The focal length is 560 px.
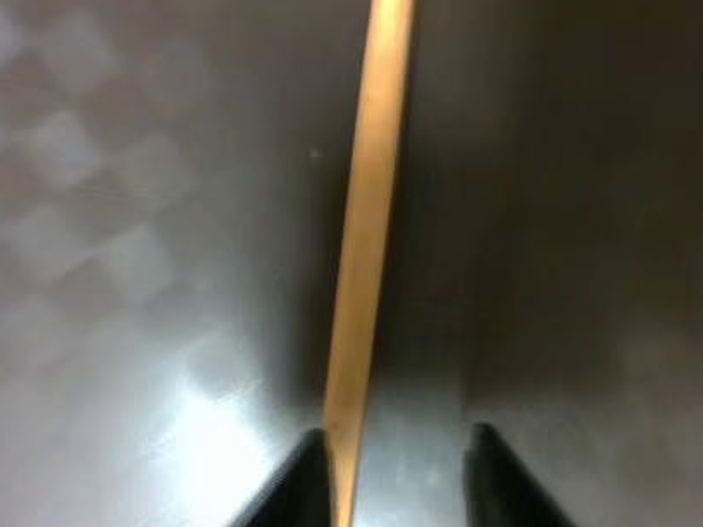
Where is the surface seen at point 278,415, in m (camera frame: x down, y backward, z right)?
(0.030, -0.110, -0.014)

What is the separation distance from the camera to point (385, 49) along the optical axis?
0.099m

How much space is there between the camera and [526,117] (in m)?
0.101

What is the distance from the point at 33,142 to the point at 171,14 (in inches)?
1.36

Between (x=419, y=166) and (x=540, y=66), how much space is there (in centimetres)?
2.8

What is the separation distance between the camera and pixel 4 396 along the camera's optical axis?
4.46 inches

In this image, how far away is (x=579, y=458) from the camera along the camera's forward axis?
0.107 m

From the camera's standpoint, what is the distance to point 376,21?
0.099 meters

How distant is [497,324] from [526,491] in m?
0.035

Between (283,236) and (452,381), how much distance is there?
1.66 inches

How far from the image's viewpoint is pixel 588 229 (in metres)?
0.102

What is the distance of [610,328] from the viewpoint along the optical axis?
0.341 feet

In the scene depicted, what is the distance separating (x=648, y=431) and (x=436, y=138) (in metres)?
0.071

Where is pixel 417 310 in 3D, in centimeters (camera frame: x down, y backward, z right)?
(0.9, -10.5, 1.3)

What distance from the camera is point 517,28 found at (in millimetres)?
99

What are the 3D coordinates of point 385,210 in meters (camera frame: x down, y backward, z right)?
(-0.010, -0.103, 0.006)

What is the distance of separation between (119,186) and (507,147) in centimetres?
7.2

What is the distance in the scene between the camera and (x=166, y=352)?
0.110m
